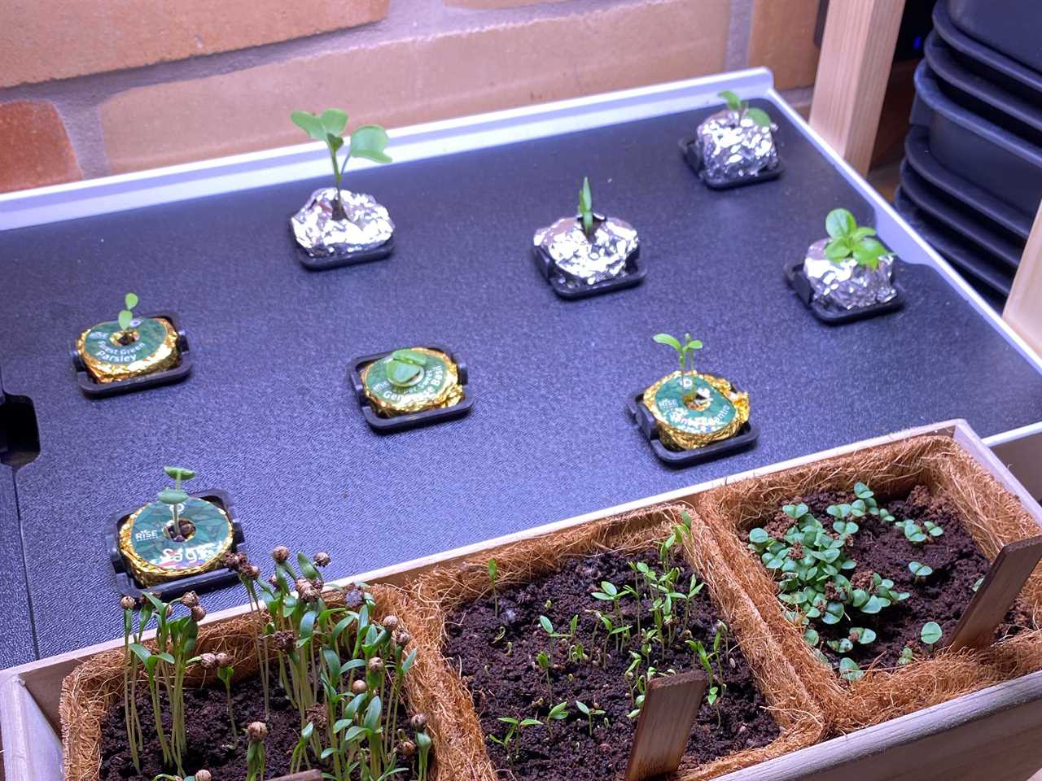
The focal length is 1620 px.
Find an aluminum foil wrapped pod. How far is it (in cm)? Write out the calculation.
Location: (341, 231)
Edges: (290, 225), (391, 222)
Size in pixels = sqrt((391 - 290)^2 + (225 - 222)^2) = 101 px
Actual size ≈ 4.9 cm
Depth = focal length * actual size / size in pixels = 1620 * 4.9 / 101 = 78.6 cm
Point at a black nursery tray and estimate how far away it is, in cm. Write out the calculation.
Location: (687, 455)
Edges: (629, 416), (747, 449)
Size in pixels = sqrt((747 - 629)^2 + (449 - 416)^2) = 123 px
Actual size ≈ 5.1 cm
Depth = focal length * actual size / size in pixels = 1620 * 5.1 / 123 = 67.2 cm
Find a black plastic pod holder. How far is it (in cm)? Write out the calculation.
Location: (188, 580)
Edges: (116, 573), (242, 539)
Size in pixels = sqrt((242 - 116)^2 + (573 - 539)^2) = 131 px
Actual size ≈ 5.1 cm
Depth = focal length * actual size / size in pixels = 1620 * 5.1 / 131 = 63.1 cm
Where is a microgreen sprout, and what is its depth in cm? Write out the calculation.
Location: (334, 141)
Edges: (308, 111), (374, 162)
Size in pixels = sqrt((374 - 308)^2 + (162 - 111)^2) = 83 px
Actual size ≈ 3.9 cm
Depth = focal length * actual size / size in pixels = 1620 * 3.9 / 83 = 76.1 cm
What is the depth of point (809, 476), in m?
0.62
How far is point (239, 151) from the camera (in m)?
0.86
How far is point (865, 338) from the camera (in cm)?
74.0
